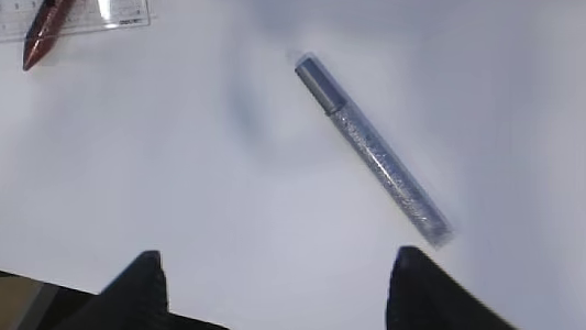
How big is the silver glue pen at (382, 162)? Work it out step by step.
Actual size ≈ 13.2 cm
Opposite edges: (301, 58), (445, 241)
Size in pixels = √((445 - 301)² + (241 - 58)²) = 233 px
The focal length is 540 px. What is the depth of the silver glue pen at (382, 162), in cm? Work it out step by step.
Distance = focal length × actual size / size in pixels = 540 × 13.2 / 233 = 30.6 cm
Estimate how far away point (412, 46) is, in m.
0.295
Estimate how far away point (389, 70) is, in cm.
29.9
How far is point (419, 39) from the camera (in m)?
0.294
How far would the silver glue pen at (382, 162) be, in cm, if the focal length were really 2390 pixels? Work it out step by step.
Distance = focal length × actual size / size in pixels = 2390 × 13.2 / 233 = 135.4 cm
